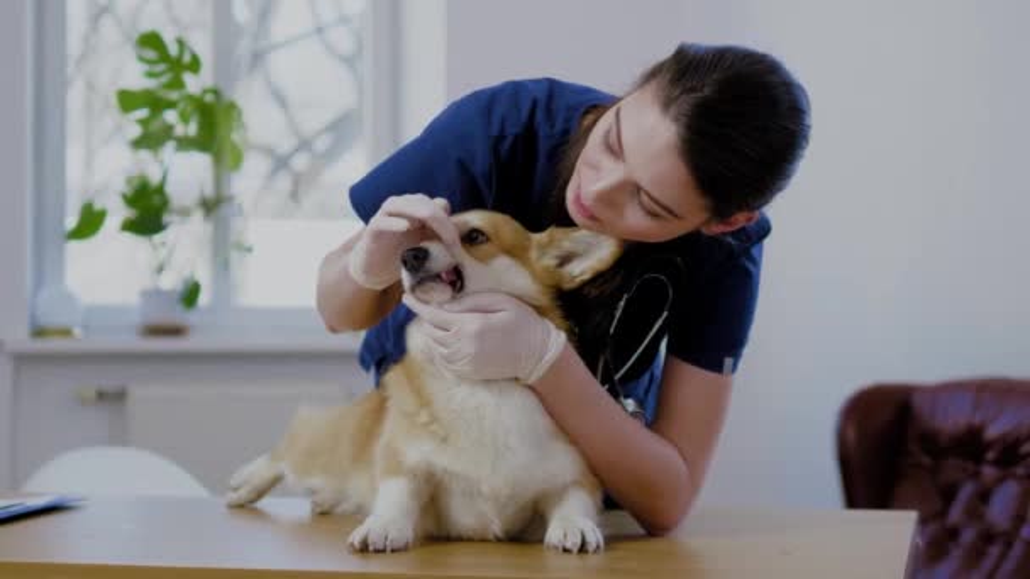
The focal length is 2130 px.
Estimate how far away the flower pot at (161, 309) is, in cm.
499.2
